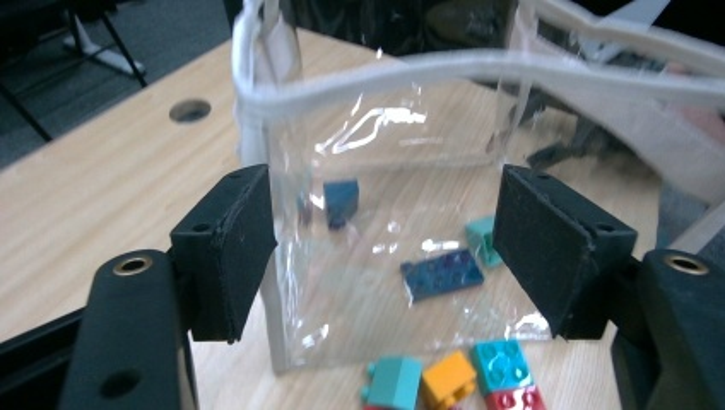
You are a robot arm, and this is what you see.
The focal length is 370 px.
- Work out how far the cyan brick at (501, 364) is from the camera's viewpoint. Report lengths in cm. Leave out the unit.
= 25.4
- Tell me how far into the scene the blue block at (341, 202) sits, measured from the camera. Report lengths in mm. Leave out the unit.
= 327
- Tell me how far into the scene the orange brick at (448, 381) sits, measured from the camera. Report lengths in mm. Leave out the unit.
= 235
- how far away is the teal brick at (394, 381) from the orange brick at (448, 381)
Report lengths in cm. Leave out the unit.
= 3.5
